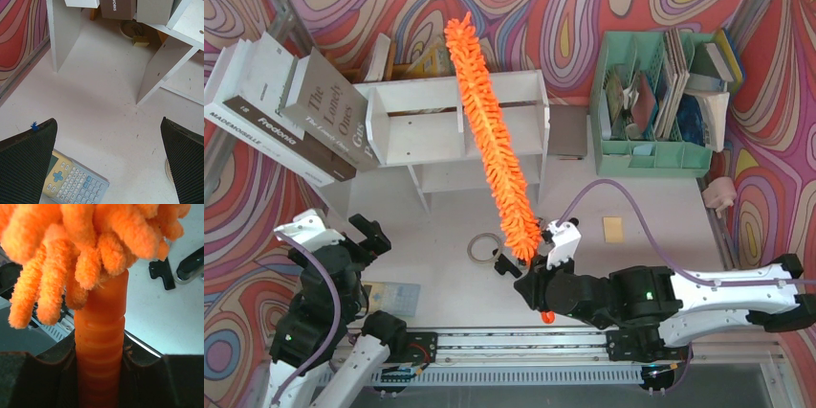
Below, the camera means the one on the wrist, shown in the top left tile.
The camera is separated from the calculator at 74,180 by 34.2cm.
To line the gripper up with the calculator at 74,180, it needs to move 7.2cm to the left.
